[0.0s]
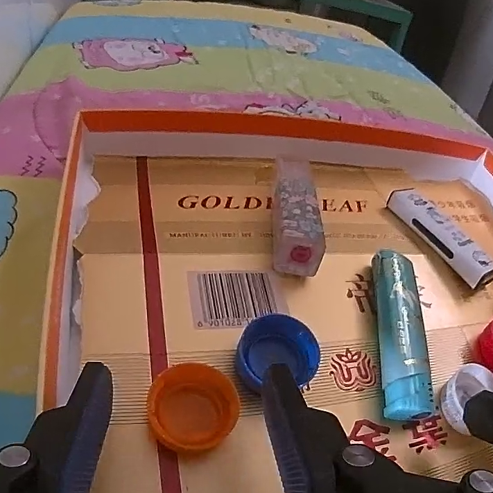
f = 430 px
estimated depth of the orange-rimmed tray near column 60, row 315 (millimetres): 145
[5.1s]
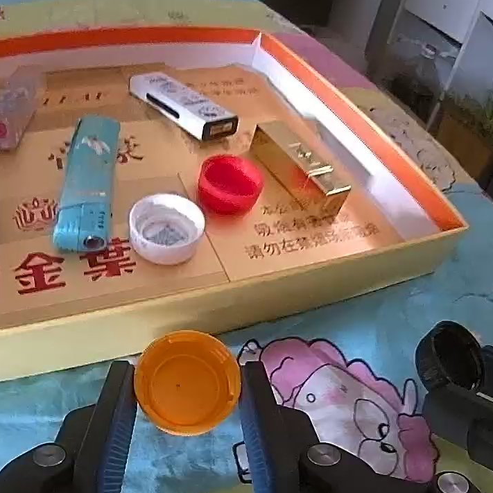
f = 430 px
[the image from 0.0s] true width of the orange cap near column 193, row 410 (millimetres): 31
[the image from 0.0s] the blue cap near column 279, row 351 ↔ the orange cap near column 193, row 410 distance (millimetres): 39
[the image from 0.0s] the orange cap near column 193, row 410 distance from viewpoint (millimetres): 141
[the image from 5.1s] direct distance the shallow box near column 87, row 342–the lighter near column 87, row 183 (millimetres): 79
